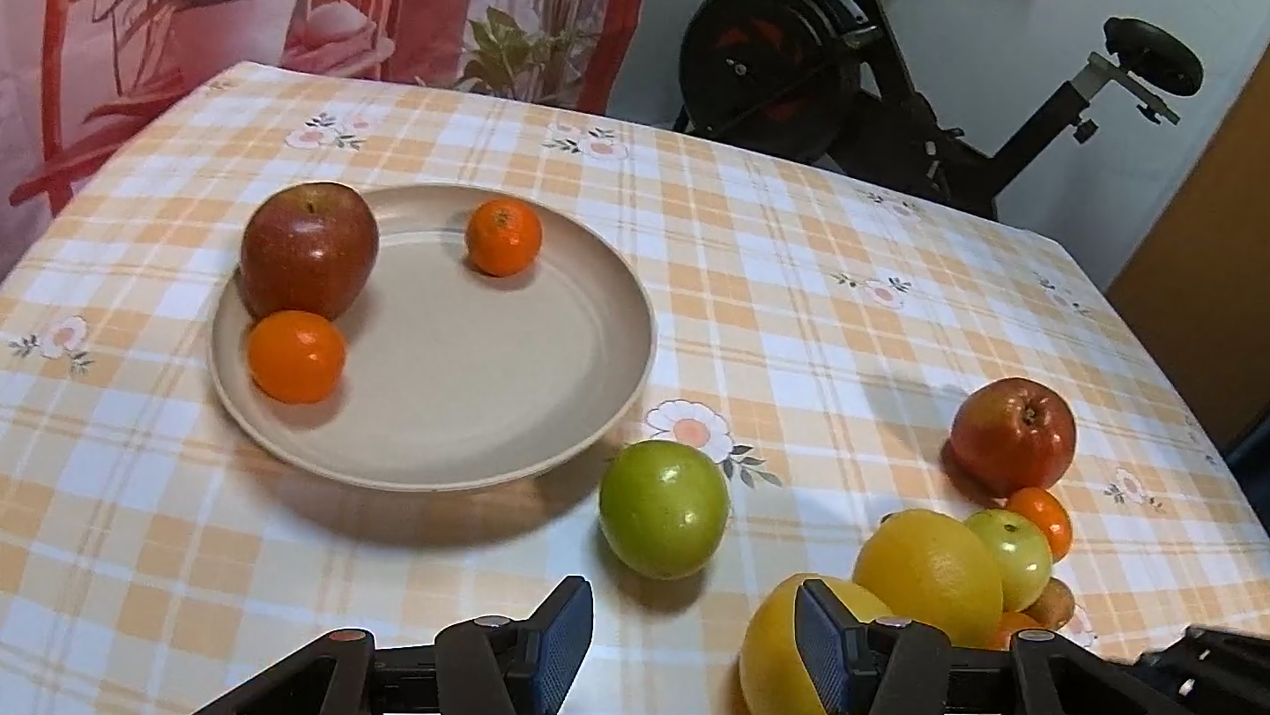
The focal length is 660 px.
- Suppose the camera were aimed squarely at the lone green apple at 664,506. Which way, right or left, should it pan to center the red apple at 309,249?
- left
- If the image were flipped top-to-bottom, would the lone green apple at 664,506 lie to the left or right of the red apple at 309,249?
- right
- If the items were numbered upward starting from the bottom of the picture, which of the red apple at 309,249 or the lone green apple at 664,506 gets the smaller number?
- the lone green apple
